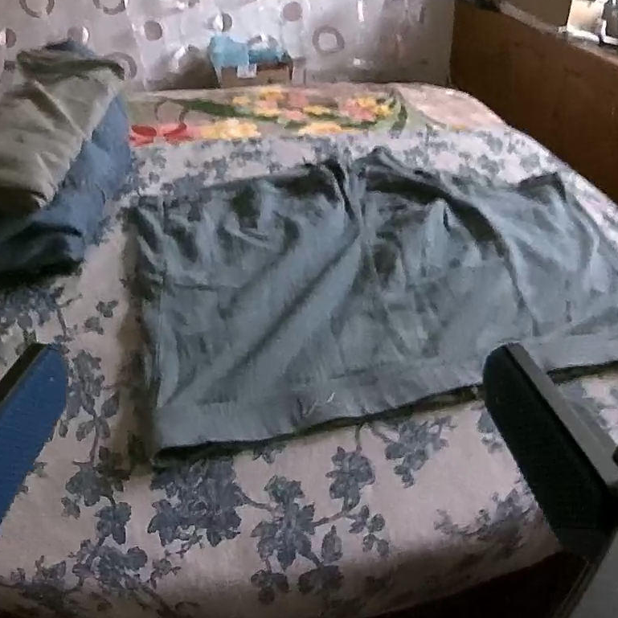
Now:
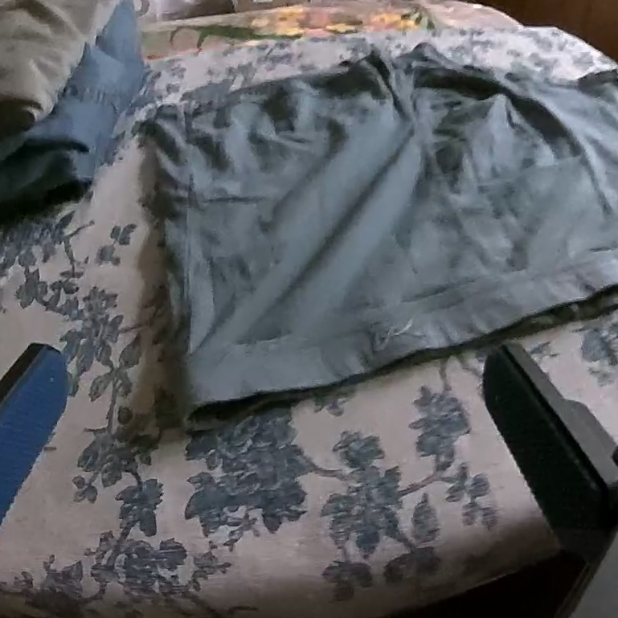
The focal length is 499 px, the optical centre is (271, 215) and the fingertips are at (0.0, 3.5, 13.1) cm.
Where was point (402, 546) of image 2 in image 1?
[312, 563]
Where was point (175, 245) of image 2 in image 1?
[150, 322]
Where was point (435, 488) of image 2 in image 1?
[341, 522]
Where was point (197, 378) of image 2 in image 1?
[162, 427]
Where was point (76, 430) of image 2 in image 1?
[65, 462]
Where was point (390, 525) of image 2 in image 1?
[304, 547]
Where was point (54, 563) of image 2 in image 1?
[43, 562]
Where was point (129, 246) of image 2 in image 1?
[112, 319]
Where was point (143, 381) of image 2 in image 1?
[119, 428]
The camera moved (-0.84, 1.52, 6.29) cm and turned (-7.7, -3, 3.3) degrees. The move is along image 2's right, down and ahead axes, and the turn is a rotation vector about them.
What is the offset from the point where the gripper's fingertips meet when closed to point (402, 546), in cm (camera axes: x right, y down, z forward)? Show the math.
Same point in image 1: (312, 563)
Lens distortion: too large to triangulate
Depth by eye ≈ 14.4 cm
Right of the camera ≈ 4.6 cm
Down from the camera ≈ 11.7 cm
Offset = (right, down, depth) - fingertips = (4.6, 11.7, 14.4) - (0.0, 3.5, 13.1) = (4.6, 8.2, 1.3) cm
Would the fingertips close on that exact spot? no
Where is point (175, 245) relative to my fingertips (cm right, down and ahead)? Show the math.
Same point in image 1: (150, 322)
Lens distortion: too large to triangulate
Depth by eye ≈ 26.4 cm
Right of the camera = (x - centre x) · depth / focal length = (175 - 271) · 26.4 / 499 = -5.1 cm
Down from the camera = (y - centre y) · depth / focal length = (245 - 215) · 26.4 / 499 = 1.6 cm
Offset = (right, down, depth) - fingertips = (-5.1, 1.6, 26.4) - (0.0, 3.5, 13.1) = (-5.1, -1.9, 13.3) cm
Would the fingertips close on that exact spot? no
